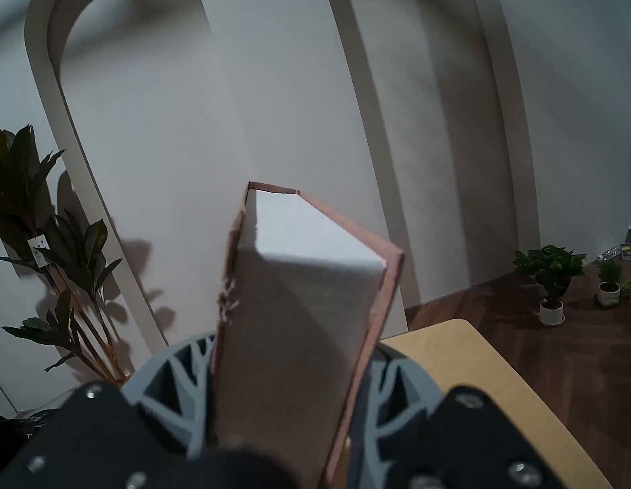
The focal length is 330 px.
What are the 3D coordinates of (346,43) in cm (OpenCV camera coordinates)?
(15.4, -93.3, 147.3)

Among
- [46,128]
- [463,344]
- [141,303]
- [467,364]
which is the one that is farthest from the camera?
[141,303]

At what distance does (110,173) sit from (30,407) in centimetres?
172.6

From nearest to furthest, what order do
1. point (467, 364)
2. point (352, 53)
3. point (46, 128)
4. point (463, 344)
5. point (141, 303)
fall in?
point (467, 364) < point (463, 344) < point (46, 128) < point (352, 53) < point (141, 303)

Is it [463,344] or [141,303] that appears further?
[141,303]

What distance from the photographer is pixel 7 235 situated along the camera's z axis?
1084mm

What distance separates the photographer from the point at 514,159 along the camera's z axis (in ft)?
5.482

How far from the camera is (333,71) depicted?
1322 mm

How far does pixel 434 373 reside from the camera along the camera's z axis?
0.415 m

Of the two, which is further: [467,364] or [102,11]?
[102,11]

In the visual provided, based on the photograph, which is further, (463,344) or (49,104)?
(49,104)

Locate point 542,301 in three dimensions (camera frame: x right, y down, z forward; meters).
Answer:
(1.042, 0.262, 1.470)

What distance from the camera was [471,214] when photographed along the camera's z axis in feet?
5.863

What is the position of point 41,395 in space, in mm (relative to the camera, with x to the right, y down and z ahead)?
(-1742, 989, 1747)

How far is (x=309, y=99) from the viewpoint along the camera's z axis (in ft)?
4.394

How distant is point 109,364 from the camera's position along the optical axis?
149.6 centimetres

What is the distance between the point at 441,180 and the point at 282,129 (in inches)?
34.41

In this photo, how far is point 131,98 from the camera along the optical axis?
4.575 feet

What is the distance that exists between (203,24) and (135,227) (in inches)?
40.37

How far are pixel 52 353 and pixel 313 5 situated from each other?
7.496 feet

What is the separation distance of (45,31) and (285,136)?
1284 millimetres

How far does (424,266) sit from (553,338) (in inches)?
27.68

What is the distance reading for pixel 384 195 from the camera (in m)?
1.694
